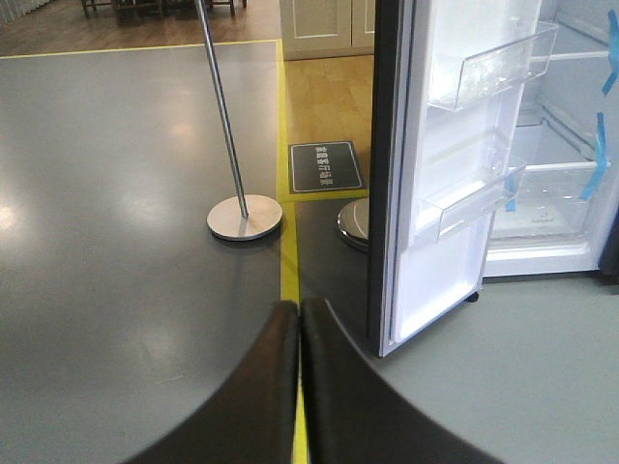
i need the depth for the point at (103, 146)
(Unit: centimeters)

260.5 cm

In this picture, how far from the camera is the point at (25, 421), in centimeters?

112.0 cm

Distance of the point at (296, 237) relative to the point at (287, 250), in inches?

3.6 in

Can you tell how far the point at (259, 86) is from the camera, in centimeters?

300.7 cm

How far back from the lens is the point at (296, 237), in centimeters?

183.1 cm

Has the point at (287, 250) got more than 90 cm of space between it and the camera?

yes

